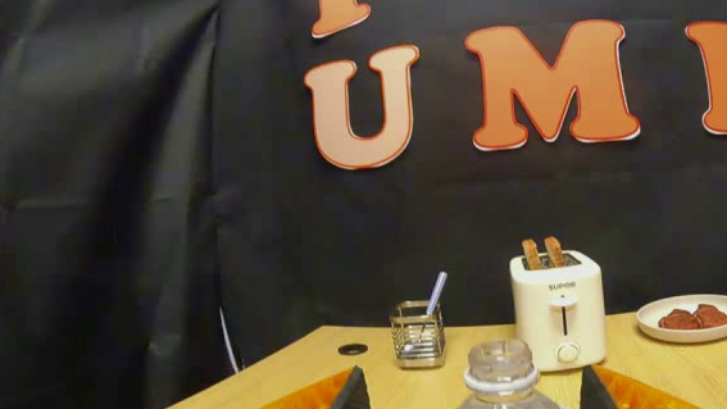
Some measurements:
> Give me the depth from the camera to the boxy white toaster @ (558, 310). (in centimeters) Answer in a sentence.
The estimated depth of the boxy white toaster @ (558, 310) from the camera is 43.6 centimeters.
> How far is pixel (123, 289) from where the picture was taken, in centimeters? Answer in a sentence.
In this image, the depth of pixel (123, 289) is roughly 81.2 centimeters.
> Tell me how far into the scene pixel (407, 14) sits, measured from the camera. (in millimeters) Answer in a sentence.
Looking through the camera, pixel (407, 14) is about 875 millimeters away.
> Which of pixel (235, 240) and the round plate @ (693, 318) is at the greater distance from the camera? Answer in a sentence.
Of pixel (235, 240) and the round plate @ (693, 318), the more remote from the camera is pixel (235, 240).
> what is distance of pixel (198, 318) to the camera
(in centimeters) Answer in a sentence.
Measured from the camera, pixel (198, 318) is 91.6 centimeters away.
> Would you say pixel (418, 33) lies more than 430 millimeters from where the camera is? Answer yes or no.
yes
